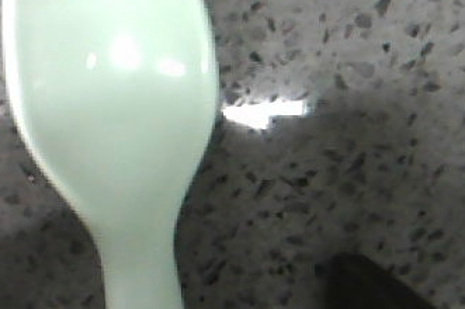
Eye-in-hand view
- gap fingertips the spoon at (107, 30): 1.9 in
